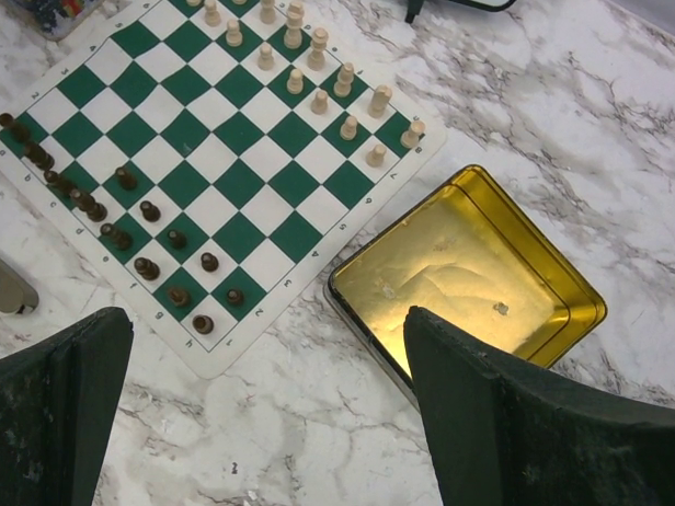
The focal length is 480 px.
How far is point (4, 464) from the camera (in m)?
0.083
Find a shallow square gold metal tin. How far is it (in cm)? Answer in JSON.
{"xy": [461, 260], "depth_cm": 44.4}
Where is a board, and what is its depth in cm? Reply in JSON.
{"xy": [161, 103], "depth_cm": 46.9}
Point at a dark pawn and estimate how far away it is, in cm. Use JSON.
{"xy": [113, 232], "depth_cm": 40.2}
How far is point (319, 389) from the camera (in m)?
0.418
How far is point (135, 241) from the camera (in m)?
0.440
